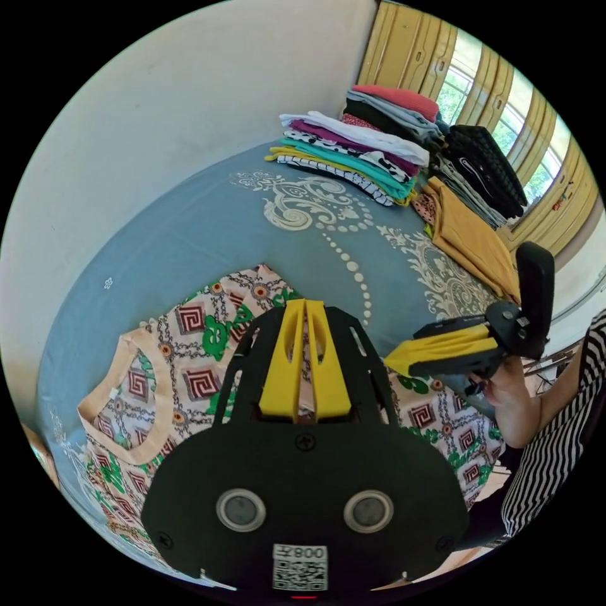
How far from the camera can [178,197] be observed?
0.297 m

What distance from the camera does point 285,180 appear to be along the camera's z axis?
1.173ft

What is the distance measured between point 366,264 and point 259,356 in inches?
9.86

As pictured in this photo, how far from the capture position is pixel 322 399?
6.5 centimetres

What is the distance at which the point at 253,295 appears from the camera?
0.226 m

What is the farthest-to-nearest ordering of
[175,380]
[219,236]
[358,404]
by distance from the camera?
[219,236], [175,380], [358,404]

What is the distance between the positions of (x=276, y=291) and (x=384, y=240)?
23.5 cm

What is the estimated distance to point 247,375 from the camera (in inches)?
2.85

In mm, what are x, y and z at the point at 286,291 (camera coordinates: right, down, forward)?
(-26, -20, 235)

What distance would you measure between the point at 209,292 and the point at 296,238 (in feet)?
0.529

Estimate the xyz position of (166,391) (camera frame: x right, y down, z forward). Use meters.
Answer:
(-0.167, 0.101, 0.159)

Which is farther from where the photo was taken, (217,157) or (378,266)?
(217,157)

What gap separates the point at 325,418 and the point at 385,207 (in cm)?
46.0

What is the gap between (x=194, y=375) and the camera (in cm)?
17.6

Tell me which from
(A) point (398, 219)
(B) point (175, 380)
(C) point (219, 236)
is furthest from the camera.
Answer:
(A) point (398, 219)

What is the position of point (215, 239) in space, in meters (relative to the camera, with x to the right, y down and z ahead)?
(-0.149, -0.112, 0.259)

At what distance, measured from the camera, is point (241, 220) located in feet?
0.929

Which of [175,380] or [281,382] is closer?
[281,382]

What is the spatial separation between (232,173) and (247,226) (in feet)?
0.744

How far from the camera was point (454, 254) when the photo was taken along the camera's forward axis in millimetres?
321

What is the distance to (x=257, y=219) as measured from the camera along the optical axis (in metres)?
0.289

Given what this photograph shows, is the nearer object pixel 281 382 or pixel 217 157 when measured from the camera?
pixel 281 382

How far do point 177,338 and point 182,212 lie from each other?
0.264 m
